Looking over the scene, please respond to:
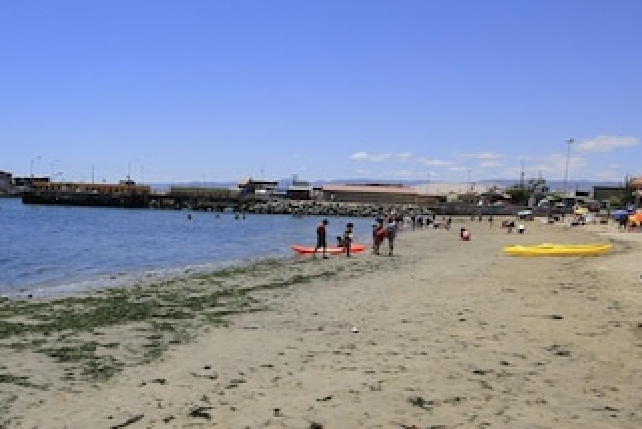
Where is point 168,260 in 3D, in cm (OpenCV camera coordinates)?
(-804, 244, 3189)

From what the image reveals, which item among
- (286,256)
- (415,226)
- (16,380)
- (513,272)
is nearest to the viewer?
(16,380)

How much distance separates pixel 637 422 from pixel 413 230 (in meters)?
59.2

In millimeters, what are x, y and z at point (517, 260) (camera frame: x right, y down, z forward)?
(8947, 2256, 30420)

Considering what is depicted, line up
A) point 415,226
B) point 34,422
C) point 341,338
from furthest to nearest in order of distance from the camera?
point 415,226
point 341,338
point 34,422

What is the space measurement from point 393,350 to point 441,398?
2772mm

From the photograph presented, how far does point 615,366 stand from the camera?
381 inches

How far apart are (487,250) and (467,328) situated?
2627 centimetres

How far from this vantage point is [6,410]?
7.23 m

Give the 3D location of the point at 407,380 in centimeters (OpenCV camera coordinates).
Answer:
(116, 229, 862)

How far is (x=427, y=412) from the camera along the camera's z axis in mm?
7275

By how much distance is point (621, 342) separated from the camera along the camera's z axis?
37.2 ft

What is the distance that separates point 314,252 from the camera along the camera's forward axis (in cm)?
3201

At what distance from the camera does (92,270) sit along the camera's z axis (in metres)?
25.9

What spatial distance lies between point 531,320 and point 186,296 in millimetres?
9381

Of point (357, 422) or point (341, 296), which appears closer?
point (357, 422)

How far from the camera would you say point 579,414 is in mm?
7425

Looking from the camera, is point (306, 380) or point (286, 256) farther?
point (286, 256)

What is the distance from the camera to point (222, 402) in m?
7.66

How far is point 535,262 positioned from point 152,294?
18.0 metres

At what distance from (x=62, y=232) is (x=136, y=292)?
117 feet

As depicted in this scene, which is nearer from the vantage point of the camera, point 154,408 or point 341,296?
point 154,408

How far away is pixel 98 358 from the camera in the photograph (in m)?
10.0
